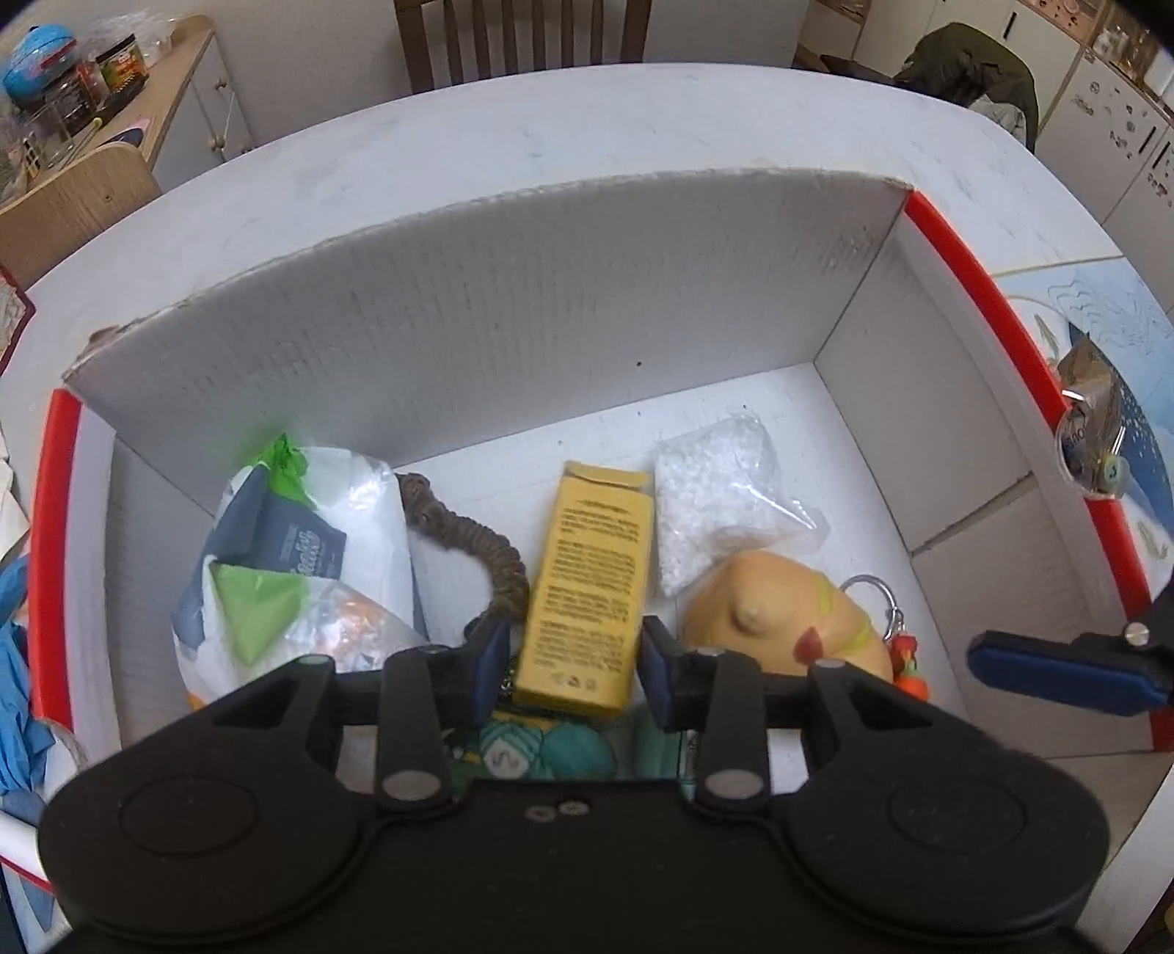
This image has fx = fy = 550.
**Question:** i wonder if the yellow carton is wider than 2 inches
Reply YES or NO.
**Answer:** NO

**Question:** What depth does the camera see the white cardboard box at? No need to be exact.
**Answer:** 6 inches

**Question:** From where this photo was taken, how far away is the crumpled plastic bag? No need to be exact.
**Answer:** 5 inches

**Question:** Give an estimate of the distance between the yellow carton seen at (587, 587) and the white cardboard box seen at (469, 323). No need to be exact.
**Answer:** 3 inches

